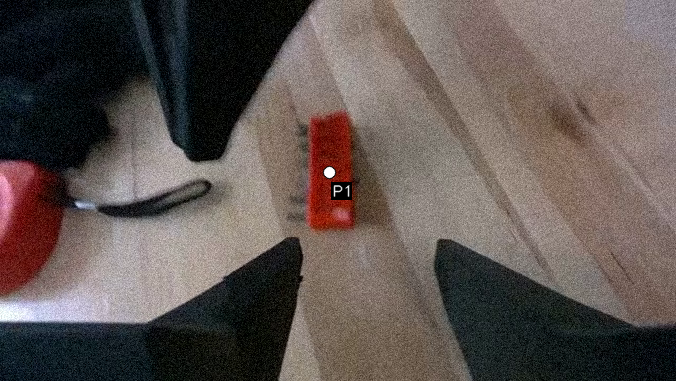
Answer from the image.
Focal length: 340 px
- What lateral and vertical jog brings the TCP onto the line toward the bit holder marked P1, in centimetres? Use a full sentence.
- Centering the claw on the bit holder marked P1 means moving it 1.5 cm to the left and 1.7 cm up.
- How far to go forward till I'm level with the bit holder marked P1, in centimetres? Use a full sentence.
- The fingertips would come level with the bit holder marked P1 after a forward move of 3.3 cm.
